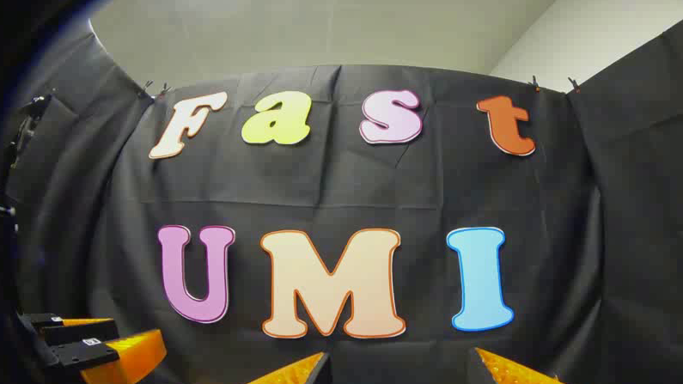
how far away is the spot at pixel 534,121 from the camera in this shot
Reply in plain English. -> Along the camera's viewing axis, the spot at pixel 534,121 is 87.6cm out.
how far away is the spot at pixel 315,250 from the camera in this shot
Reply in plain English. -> Along the camera's viewing axis, the spot at pixel 315,250 is 67.2cm out.
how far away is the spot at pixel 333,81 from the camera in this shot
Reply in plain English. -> Along the camera's viewing axis, the spot at pixel 333,81 is 96.4cm out.
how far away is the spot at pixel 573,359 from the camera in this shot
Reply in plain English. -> Along the camera's viewing axis, the spot at pixel 573,359 is 43.9cm out.
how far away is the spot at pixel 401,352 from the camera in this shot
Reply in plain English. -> Along the camera's viewing axis, the spot at pixel 401,352 is 54.1cm out.
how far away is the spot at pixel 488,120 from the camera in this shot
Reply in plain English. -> Along the camera's viewing axis, the spot at pixel 488,120 is 86.6cm out.
